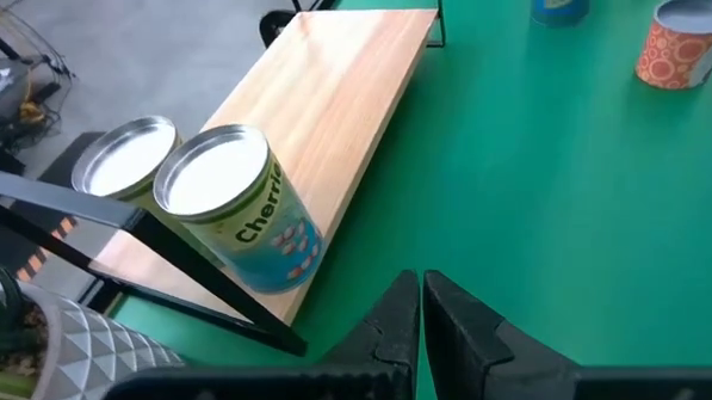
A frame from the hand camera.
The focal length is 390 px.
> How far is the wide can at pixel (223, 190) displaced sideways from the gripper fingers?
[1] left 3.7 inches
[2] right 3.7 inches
1
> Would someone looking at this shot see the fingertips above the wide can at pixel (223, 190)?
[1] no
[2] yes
1
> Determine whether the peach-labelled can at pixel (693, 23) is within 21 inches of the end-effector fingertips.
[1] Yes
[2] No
1
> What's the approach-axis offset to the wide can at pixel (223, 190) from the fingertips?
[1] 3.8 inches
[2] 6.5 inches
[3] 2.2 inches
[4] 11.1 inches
1
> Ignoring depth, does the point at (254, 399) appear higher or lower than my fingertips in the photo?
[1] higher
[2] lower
2
